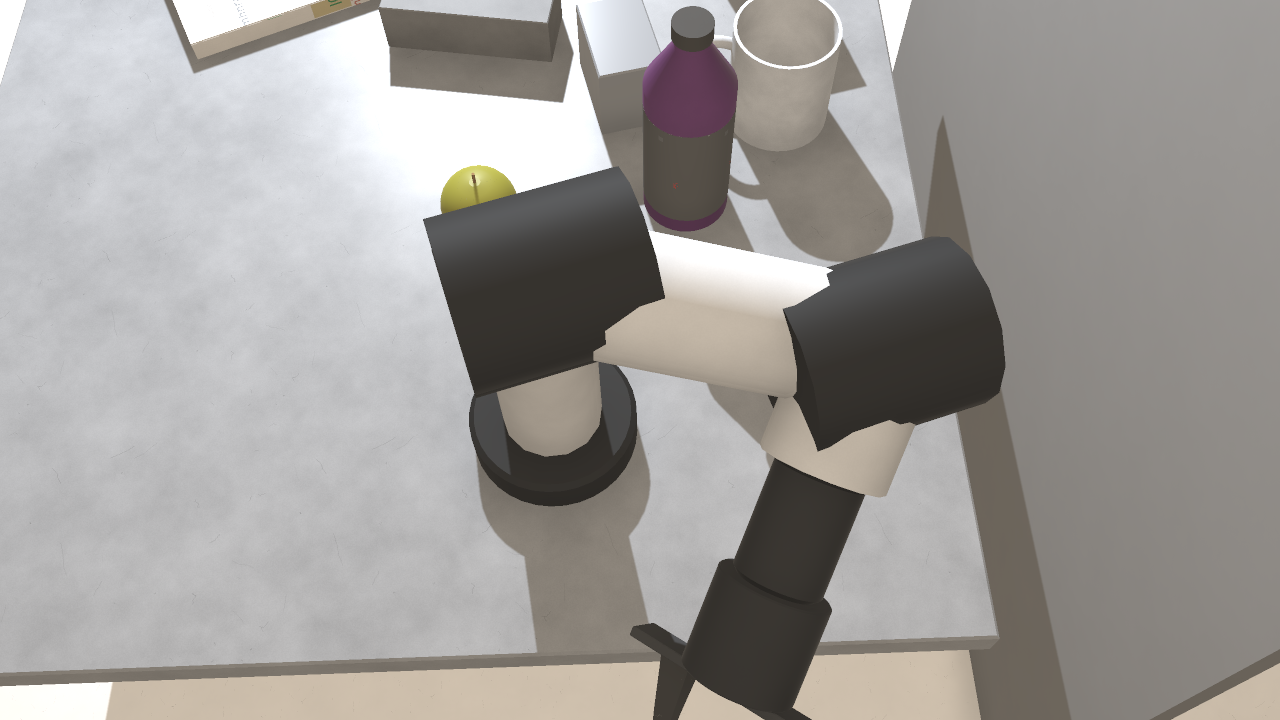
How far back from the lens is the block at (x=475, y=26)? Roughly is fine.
100 cm.
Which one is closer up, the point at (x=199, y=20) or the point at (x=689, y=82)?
The point at (x=689, y=82).
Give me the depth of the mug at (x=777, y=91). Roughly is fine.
91 cm.
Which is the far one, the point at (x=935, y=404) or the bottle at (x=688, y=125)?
The bottle at (x=688, y=125).
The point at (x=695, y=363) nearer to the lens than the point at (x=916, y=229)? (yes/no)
Yes.
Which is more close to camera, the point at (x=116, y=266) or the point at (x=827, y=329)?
The point at (x=827, y=329).
